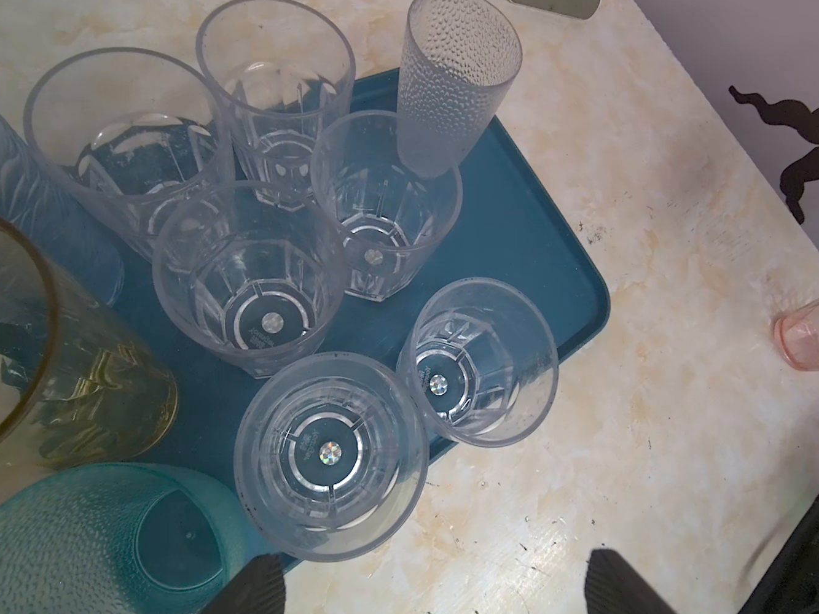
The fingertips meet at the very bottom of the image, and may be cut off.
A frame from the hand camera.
The forward offset of the tray near (x=531, y=248) from the gripper's fingertips along the gripper's pointing direction is 289 millimetres.
The arm's lateral step to align the jaws with the tray near (x=531, y=248) is 87 millimetres to the right.
